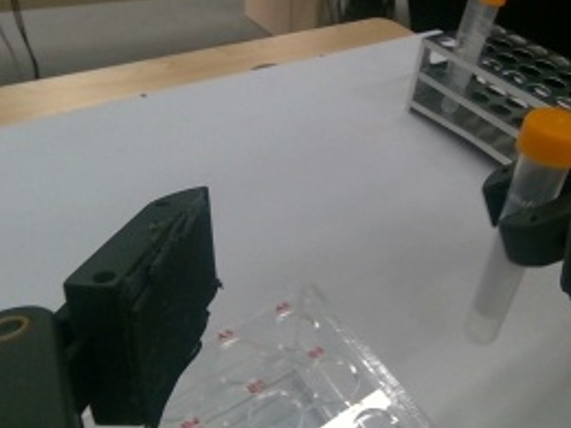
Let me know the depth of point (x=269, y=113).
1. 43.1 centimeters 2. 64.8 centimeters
1

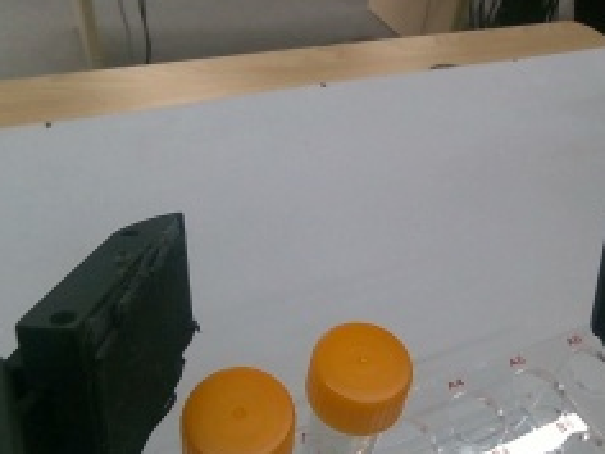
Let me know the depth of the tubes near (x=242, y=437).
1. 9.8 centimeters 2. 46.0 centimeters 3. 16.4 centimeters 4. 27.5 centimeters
1

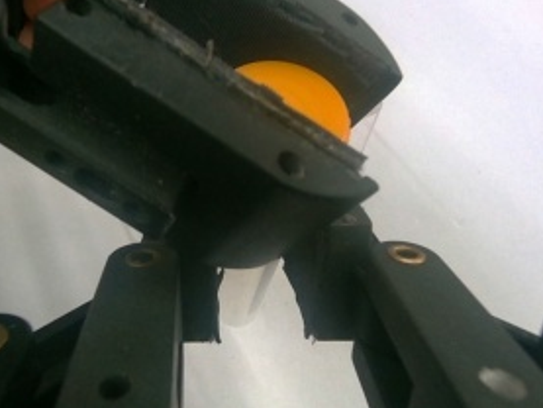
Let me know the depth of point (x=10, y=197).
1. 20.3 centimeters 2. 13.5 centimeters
1

